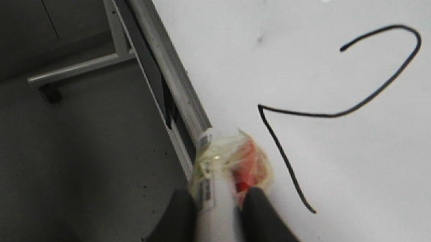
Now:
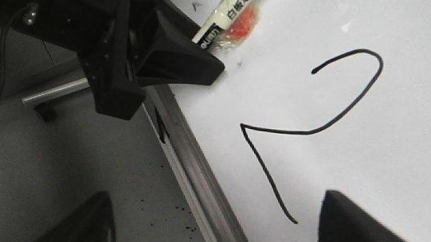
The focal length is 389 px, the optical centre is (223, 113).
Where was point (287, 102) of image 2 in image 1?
[310, 82]
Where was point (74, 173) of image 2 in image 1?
[77, 156]
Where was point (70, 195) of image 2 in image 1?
[72, 178]
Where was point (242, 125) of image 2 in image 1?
[260, 106]
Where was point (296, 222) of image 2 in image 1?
[315, 212]
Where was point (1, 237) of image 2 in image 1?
[1, 217]
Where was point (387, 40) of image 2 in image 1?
[429, 15]
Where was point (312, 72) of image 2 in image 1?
[341, 50]
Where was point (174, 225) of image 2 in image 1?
hidden
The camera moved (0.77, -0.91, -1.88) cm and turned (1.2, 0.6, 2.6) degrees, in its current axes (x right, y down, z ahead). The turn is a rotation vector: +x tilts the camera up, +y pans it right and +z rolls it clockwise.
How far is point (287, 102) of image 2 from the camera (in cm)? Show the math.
In image 1: (310, 82)
Lens distortion: small
Corrected for the turn = (310, 82) rotated by (-1.2, -0.6, -2.6) degrees = (304, 86)
Parallax in x = 304 − 287 = 17 px
Pixels from centre = 304 − 223 = 81 px
Depth = (focal length × move right − pixels from centre × move ahead) ÷ parallax = (389 × 0.77 − 81 × (-1.88)) ÷ 17 = (299.53 − (-152.28)) ÷ 17 = 451.81 ÷ 17 = 26.6 cm
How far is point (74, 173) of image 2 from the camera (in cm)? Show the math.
In image 1: (77, 156)
Lens distortion: small
Corrected for the turn = (77, 156) rotated by (-1.2, -0.6, -2.6) degrees = (74, 171)
Parallax in y = 171 − 173 = -2 px, too small to triangulate
Depth by eye ≈ 120.7 cm
